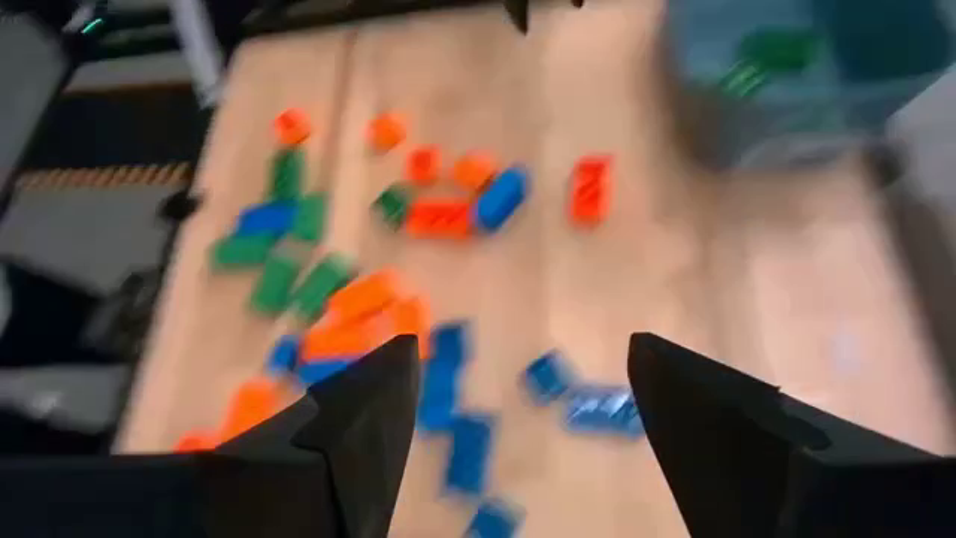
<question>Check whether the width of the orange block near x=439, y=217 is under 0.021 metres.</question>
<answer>no</answer>
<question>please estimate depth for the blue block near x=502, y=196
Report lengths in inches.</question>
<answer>18.4 inches</answer>
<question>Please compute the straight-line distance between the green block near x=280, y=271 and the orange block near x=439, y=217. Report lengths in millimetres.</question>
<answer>171 millimetres</answer>
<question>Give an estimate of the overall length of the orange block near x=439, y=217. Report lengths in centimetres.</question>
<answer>6.4 centimetres</answer>
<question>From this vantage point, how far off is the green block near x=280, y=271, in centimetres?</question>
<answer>49.1 centimetres</answer>
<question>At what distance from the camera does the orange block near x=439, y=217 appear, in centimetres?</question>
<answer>48.5 centimetres</answer>
